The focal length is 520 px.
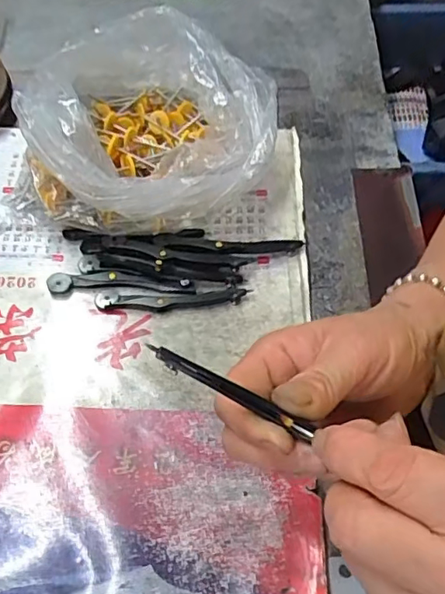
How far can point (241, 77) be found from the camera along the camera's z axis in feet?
1.519

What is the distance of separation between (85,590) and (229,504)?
0.342 ft

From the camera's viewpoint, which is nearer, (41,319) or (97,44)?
(41,319)

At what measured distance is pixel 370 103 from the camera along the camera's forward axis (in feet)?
1.804

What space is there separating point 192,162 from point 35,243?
0.459 ft

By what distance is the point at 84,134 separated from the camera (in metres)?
0.378

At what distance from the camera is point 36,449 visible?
1.076 feet

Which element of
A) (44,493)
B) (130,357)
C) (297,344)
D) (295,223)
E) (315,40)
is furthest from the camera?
(315,40)

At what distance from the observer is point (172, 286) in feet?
1.341

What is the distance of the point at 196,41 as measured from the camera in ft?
1.495

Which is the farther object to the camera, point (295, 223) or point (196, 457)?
point (295, 223)

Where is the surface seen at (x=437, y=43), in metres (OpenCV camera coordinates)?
(0.268, -0.306, 0.817)

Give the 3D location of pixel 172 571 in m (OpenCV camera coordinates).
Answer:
(-0.031, 0.168, 0.290)

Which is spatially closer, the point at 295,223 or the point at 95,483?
the point at 95,483

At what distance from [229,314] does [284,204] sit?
0.375 ft

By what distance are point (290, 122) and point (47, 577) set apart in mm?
435

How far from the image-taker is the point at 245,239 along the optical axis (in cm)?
44.1

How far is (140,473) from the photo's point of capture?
32.6cm

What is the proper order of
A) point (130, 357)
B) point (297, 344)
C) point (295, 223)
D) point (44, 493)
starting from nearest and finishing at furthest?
point (297, 344) → point (44, 493) → point (130, 357) → point (295, 223)

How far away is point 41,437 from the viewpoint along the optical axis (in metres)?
0.334

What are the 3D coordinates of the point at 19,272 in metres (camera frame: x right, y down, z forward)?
(-0.162, -0.015, 0.413)

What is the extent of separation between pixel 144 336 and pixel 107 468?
4.17 inches

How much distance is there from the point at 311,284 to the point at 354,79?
0.239 m
